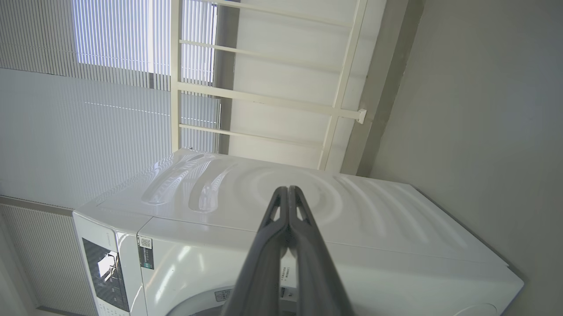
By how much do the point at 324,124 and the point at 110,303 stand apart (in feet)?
3.190

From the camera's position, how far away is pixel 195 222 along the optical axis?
350mm

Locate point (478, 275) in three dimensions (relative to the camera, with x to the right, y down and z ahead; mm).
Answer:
(306, 183, 327)

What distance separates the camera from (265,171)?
1.788 feet

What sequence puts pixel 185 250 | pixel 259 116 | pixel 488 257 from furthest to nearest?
pixel 259 116 → pixel 488 257 → pixel 185 250

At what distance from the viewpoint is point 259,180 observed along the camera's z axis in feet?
1.636

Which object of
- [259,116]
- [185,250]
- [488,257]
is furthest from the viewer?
[259,116]

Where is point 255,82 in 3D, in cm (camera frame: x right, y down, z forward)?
(-12.1, -35.0, 100.4)

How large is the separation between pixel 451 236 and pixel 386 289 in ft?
0.594

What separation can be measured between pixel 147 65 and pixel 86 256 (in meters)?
0.968

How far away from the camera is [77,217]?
0.336m

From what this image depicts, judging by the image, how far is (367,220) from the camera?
1.363 ft

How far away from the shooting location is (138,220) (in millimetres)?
342

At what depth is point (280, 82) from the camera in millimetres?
1004

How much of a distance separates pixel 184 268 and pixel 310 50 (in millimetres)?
957

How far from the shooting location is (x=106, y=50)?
3.349 feet

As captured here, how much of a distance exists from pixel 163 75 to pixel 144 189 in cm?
84.5

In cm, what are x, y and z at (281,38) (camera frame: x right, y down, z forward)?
(-0.2, -52.8, 95.4)

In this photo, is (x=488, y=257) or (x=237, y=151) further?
(x=237, y=151)

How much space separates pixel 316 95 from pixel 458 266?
837mm

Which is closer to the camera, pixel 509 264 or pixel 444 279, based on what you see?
pixel 444 279

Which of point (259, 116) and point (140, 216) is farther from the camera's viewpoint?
point (259, 116)

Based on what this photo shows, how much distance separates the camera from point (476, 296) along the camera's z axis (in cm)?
34.0
